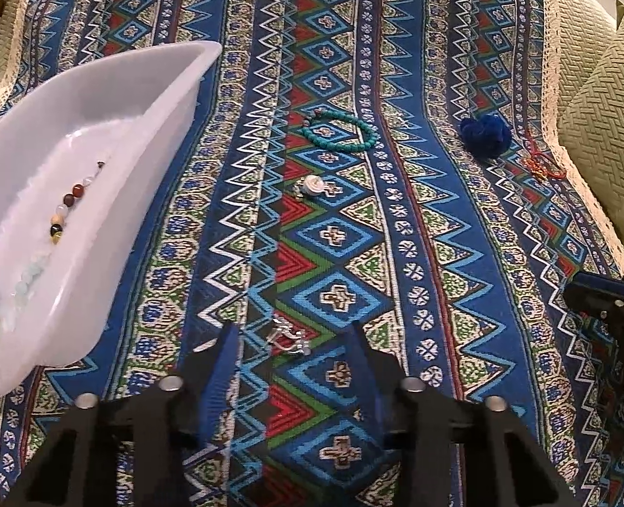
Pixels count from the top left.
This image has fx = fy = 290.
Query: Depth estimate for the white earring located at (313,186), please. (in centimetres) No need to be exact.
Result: Estimated at 17 cm.
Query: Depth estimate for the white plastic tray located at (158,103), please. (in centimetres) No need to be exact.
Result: Estimated at 12 cm.
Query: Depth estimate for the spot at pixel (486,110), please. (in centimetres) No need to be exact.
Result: Estimated at 27 cm.
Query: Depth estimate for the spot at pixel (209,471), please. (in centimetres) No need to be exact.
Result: Estimated at 8 cm.
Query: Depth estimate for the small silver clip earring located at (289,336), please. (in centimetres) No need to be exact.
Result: Estimated at 12 cm.
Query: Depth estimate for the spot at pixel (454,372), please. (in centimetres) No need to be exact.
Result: Estimated at 12 cm.
